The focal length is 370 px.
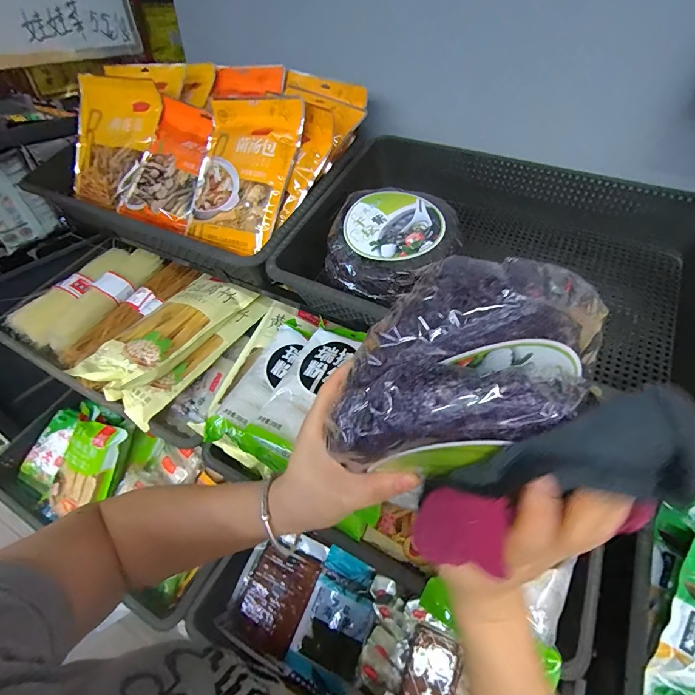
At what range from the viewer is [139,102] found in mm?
727

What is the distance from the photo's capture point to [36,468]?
0.89 metres

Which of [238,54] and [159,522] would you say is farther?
[238,54]

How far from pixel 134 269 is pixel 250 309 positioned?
326 mm

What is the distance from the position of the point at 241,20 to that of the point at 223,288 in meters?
1.02

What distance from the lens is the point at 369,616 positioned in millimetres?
684

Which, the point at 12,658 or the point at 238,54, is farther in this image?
the point at 238,54

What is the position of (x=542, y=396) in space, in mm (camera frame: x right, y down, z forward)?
(98, 24, 185)

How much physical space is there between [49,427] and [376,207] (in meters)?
0.93

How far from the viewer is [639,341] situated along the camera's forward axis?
1.683 feet

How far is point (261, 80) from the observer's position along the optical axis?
30.31 inches

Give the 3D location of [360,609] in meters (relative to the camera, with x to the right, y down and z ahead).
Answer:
(0.026, 0.476, 0.691)

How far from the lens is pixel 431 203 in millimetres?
522

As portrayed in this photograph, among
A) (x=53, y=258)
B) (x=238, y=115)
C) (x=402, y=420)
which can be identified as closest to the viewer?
(x=402, y=420)

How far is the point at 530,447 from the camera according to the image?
183 mm

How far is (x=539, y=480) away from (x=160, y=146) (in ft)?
2.67

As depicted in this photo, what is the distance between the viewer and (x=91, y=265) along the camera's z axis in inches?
33.89

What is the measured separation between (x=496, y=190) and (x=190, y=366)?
0.63 m

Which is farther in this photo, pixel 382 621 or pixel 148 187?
pixel 148 187

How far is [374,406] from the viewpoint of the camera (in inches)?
7.98

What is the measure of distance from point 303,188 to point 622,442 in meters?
0.57

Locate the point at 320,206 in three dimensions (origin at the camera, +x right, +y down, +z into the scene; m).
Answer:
(-0.043, -0.233, 0.603)

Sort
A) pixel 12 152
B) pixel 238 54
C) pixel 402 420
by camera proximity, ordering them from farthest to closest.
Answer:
pixel 238 54, pixel 12 152, pixel 402 420
